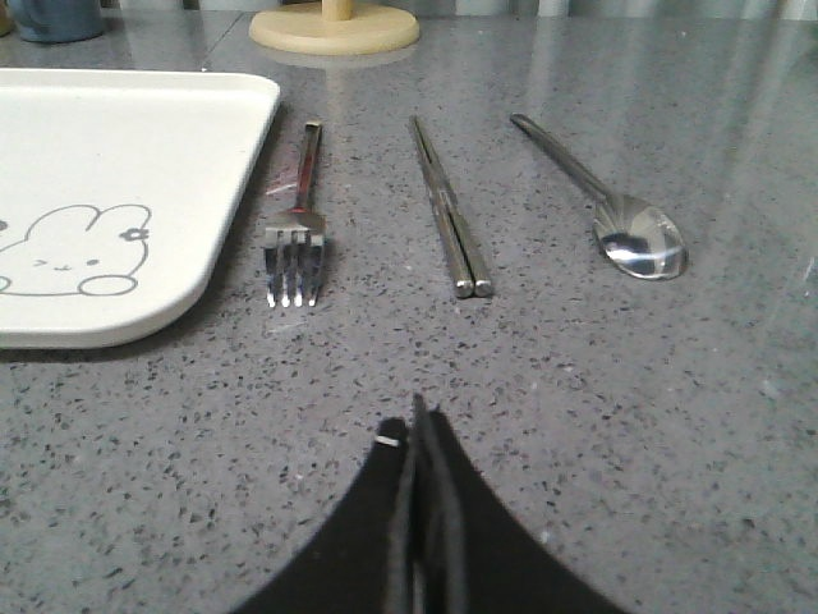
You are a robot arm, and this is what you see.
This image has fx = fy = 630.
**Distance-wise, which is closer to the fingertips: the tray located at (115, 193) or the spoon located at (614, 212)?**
spoon

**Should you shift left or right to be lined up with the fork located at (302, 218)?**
left

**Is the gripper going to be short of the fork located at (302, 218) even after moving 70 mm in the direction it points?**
Yes

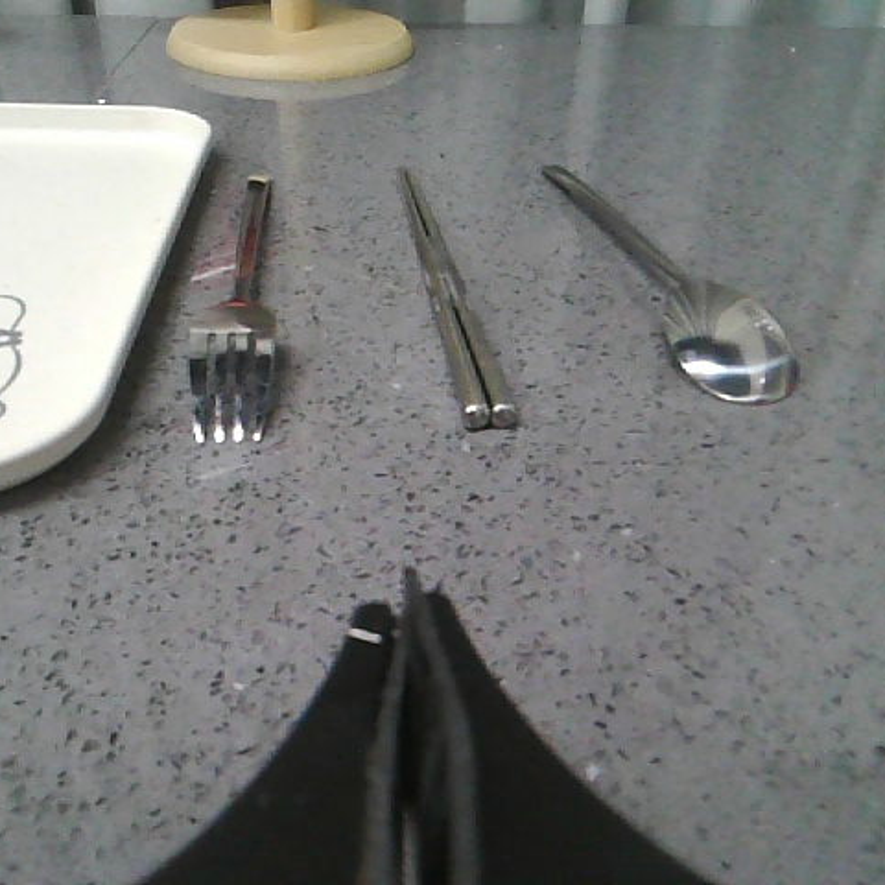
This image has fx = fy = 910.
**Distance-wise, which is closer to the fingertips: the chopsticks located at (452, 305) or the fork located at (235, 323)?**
fork

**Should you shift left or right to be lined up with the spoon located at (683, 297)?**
right

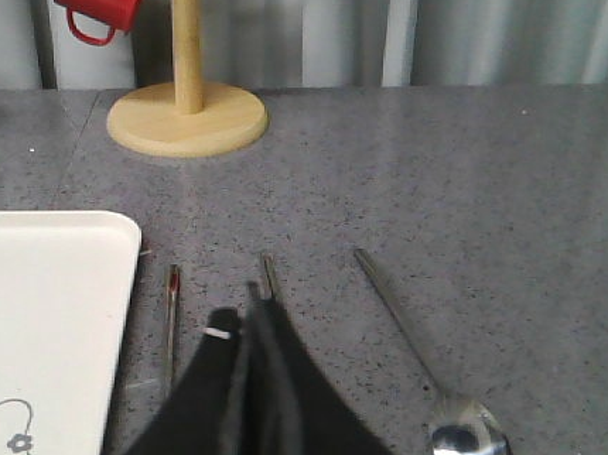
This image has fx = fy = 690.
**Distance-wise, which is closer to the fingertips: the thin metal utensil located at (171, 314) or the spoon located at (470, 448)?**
spoon

